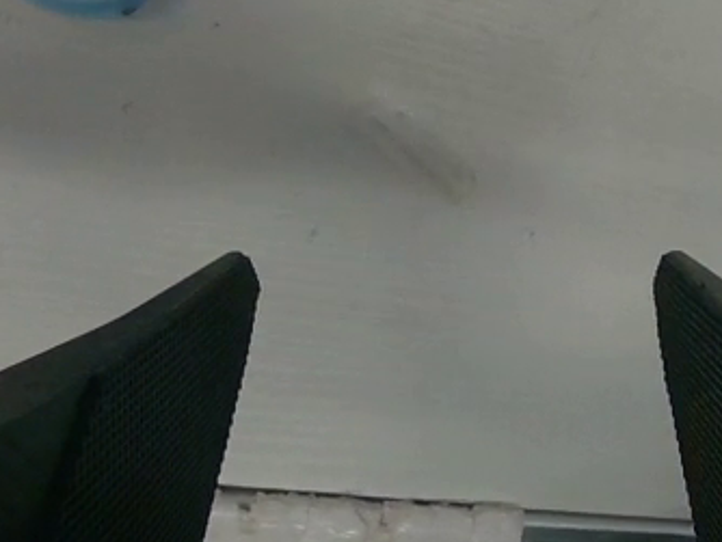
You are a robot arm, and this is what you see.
Is point 329,419 nearer to the camera than point 197,204, or the other way round?

point 197,204

Between point 236,517 and point 614,55, what's the distance? No need to be exact.

17 cm

Can you tell how far point 614,55 is from the camera? No need to be exact.

20 cm

Which is nearer in depth, point 169,26 or point 504,368?

point 169,26

For the log: distance between point 329,419 and point 89,63? No need to be exact.

12 cm

I'm wondering how far point 504,368 is from point 197,204. No need to be exact.

10 cm

